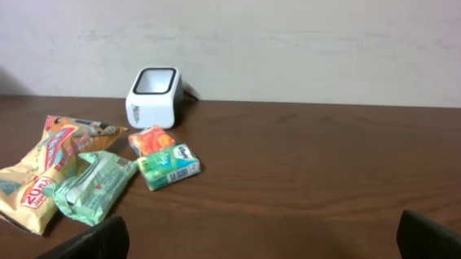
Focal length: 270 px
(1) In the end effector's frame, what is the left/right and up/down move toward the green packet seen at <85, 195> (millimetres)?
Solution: 199 left; 109 down
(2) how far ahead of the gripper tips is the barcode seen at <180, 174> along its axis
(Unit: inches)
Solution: 9.3
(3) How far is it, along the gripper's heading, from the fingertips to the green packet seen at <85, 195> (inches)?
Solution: 6.9
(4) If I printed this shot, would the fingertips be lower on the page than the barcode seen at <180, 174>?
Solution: yes
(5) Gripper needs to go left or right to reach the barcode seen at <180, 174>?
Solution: left
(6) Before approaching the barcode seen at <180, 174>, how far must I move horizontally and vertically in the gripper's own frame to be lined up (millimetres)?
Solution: 108 left; 119 down
